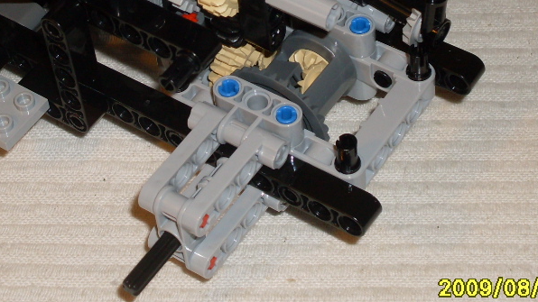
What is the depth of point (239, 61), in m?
0.456
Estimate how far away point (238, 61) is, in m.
0.456
